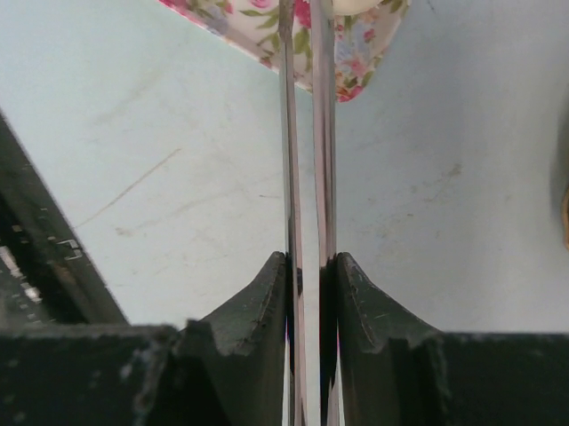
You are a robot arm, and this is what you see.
Prompt: Estimate the true distance between point (93,74) and point (132,116). Answer in mm.
Response: roughly 28 mm

Prompt: What is the true 3D distance from point (240,39) to point (551,236)? Answer in mm.
Response: roughly 350 mm

Prompt: What's the camera depth reading for point (196,21)? Answer in mm.
Response: roughly 204 mm

Prompt: Say the depth of point (287,183). Answer in mm.
Response: roughly 260 mm

Prompt: Looking at this photo, what's the depth of point (551,236)? Answer in mm.
Response: roughly 363 mm

Prompt: Report the depth value at point (240,39). Answer in mm.
Response: roughly 217 mm

Prompt: distance from camera to point (93,74)? Answer in mm.
Response: roughly 208 mm

Prompt: Compute the depth of point (126,311) in camera coordinates. Answer in mm.
Response: roughly 258 mm

